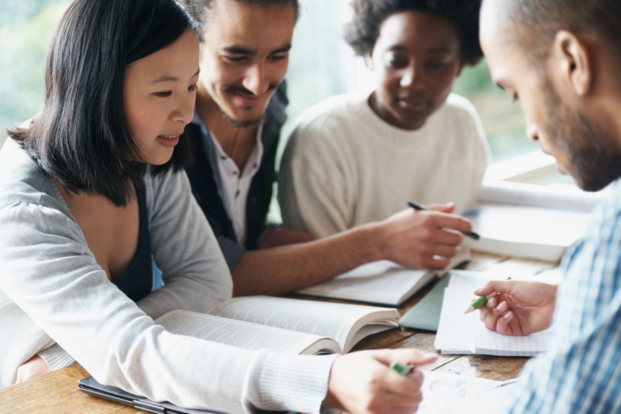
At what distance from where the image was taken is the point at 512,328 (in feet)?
3.70

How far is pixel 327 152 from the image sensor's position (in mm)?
1826

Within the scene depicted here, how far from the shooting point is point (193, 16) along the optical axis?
3.90 feet

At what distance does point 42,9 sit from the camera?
5.63 ft

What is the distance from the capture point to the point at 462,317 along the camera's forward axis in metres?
1.22

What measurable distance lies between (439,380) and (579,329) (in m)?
0.39

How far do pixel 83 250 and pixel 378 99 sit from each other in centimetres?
121

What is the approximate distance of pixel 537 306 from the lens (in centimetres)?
113

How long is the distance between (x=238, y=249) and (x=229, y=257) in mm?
38

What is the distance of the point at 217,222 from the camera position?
5.15ft

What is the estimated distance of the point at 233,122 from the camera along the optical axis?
1631 mm

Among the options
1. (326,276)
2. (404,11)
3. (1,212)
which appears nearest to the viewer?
(1,212)

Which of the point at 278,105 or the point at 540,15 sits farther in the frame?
the point at 278,105

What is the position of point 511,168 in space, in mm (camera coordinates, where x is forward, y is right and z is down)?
(3121, 1056, -204)

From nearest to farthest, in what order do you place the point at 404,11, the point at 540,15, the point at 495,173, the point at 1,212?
1. the point at 540,15
2. the point at 1,212
3. the point at 404,11
4. the point at 495,173

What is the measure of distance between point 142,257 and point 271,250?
1.25 feet

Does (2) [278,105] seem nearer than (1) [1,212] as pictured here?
No

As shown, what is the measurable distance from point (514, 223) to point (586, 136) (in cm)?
109

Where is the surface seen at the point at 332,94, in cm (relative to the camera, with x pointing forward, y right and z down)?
(276, 10, -52)

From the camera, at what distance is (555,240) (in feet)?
5.40

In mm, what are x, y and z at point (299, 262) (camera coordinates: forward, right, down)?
(1475, -28, 137)

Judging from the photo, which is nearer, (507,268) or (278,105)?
(507,268)

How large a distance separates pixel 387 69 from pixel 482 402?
112cm
